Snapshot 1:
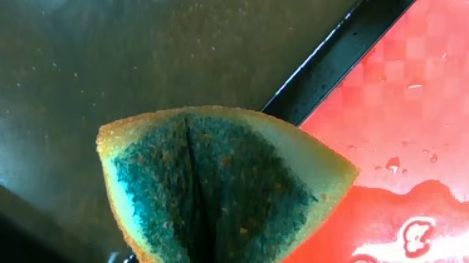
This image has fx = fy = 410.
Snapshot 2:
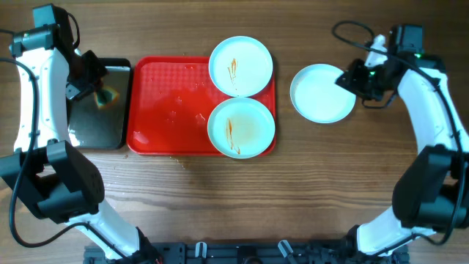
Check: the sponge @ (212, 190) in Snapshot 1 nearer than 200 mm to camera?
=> yes
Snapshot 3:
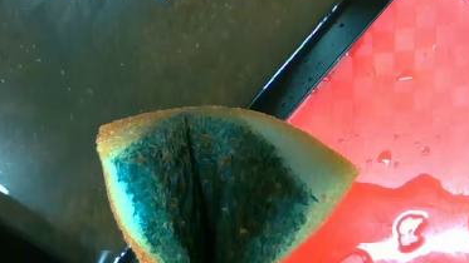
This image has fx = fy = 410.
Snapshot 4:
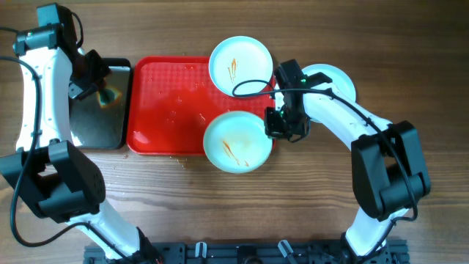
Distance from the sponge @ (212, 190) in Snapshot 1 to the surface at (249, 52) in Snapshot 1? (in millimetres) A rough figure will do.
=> about 155 mm
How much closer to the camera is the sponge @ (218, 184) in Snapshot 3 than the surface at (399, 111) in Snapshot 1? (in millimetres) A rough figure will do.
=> 168 mm
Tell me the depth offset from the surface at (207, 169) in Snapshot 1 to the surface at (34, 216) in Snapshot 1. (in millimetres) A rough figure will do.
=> about 153 mm
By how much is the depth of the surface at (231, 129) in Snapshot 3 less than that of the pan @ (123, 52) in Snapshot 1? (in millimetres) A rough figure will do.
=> 129 mm
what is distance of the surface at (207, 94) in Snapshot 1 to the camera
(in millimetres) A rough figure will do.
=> about 229 mm
